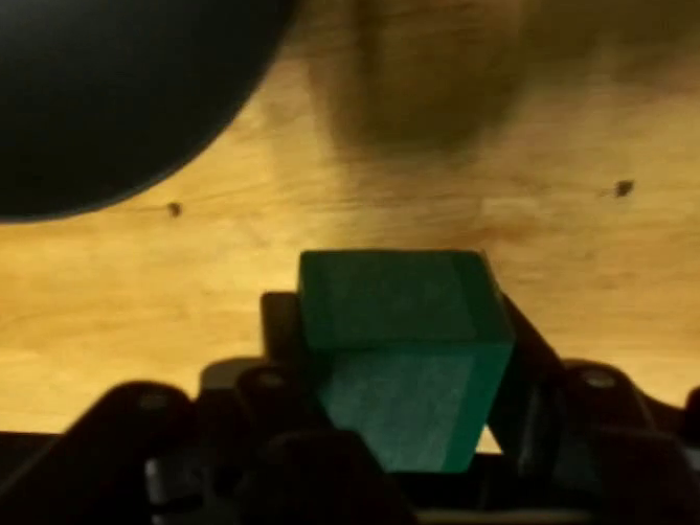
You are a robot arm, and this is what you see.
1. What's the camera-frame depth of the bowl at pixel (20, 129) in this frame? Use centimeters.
18.1 cm
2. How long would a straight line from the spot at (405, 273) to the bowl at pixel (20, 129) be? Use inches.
4.0 in
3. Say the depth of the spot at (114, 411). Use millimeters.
110 mm
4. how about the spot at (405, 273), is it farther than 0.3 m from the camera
No
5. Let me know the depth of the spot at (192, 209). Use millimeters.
244 mm
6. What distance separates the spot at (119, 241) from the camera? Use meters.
0.257 m
